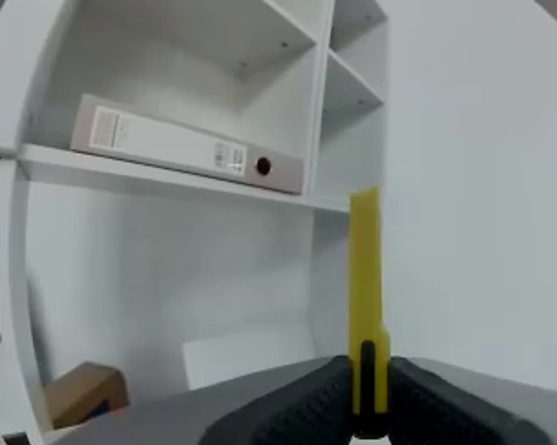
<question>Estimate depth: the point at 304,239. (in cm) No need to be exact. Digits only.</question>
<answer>91</answer>
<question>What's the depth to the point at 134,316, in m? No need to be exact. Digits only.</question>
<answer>0.94</answer>
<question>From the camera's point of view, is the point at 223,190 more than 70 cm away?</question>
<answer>No</answer>
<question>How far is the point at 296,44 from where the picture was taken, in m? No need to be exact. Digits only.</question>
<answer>0.49</answer>
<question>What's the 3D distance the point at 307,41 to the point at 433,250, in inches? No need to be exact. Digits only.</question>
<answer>30</answer>
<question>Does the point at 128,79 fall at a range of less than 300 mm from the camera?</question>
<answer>No</answer>
